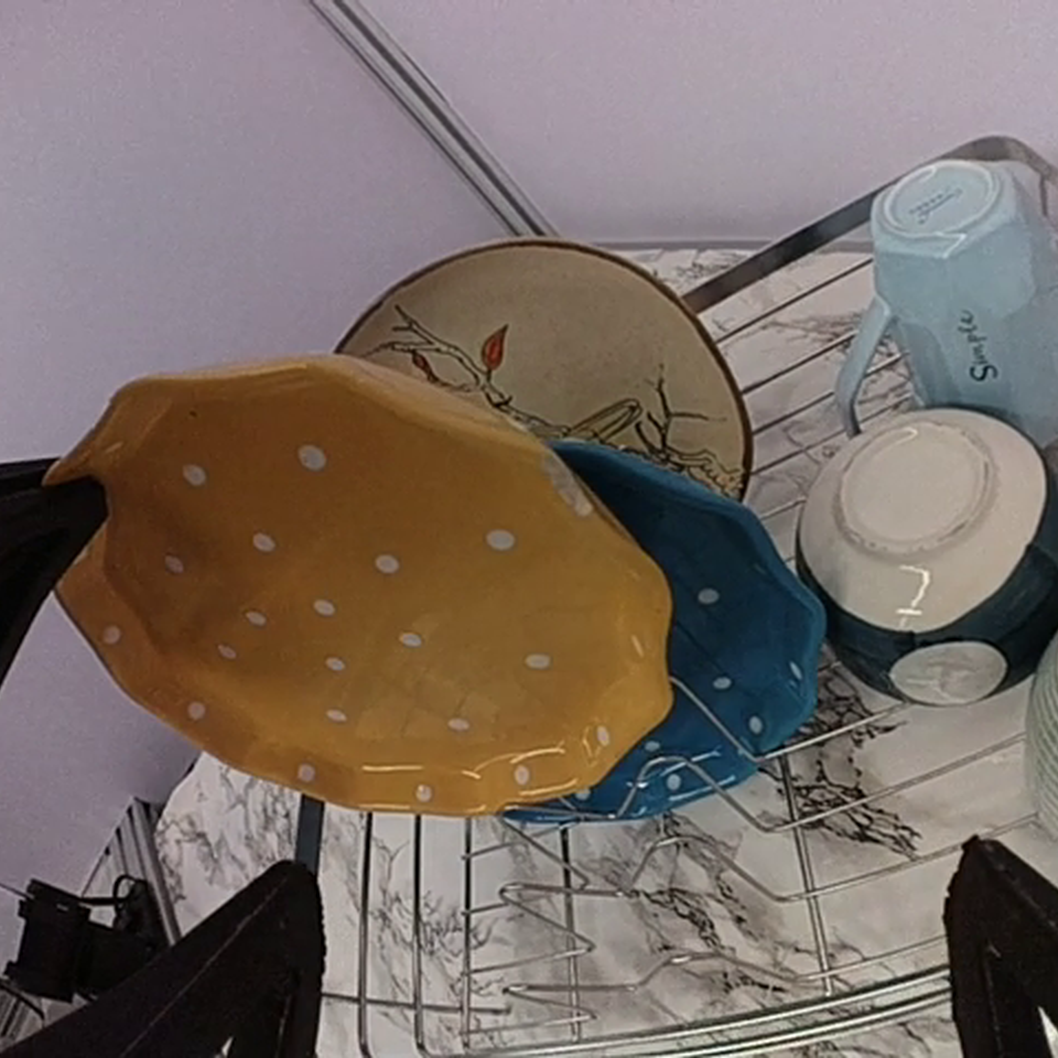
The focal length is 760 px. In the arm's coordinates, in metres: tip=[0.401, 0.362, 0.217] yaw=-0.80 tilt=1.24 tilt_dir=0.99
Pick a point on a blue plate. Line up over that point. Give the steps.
Blue plate: pixel (746, 627)
Going straight down, the gripper lands at: (931, 986)
Error right in the picture ≈ -0.022 m
Error up in the picture ≈ 0.117 m
Picture right, in the arm's axes = (cos(yaw), sin(yaw)) = (cos(-0.80), sin(-0.80)) = (0.697, -0.717)
Picture up, in the arm's axes = (-sin(yaw), cos(yaw)) = (0.717, 0.697)
Move = error right × picture right + error up × picture up = -0.022 × (0.697, -0.717) + 0.117 × (0.717, 0.697) = (0.069, 0.097) m
Target = tip + move = (0.401, 0.362) + (0.069, 0.097) = (0.470, 0.459) m
Distance to move = √(0.069² + 0.097²) = 0.119 m
Lined up before moving (within 0.02 m)? 0.119 ≥ 0.02, so no
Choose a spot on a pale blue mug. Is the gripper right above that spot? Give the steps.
Pale blue mug: pixel (977, 309)
Going straight down, the gripper lands at: (931, 986)
Error right in the picture ≈ 0.093 m
Error up in the picture ≈ 0.192 m
Picture right, in the arm's axes = (cos(yaw), sin(yaw)) = (cos(-0.80), sin(-0.80)) = (0.697, -0.717)
Picture up, in the arm's axes = (-sin(yaw), cos(yaw)) = (0.717, 0.697)
Move = error right × picture right + error up × picture up = 0.093 × (0.697, -0.717) + 0.192 × (0.717, 0.697) = (0.202, 0.067) m
Target = tip + move = (0.401, 0.362) + (0.202, 0.067) = (0.603, 0.429) m
Distance to move = √(0.202² + 0.067²) = 0.213 m
Lined up (within 0.02 m)? 0.213 ≥ 0.02, so no
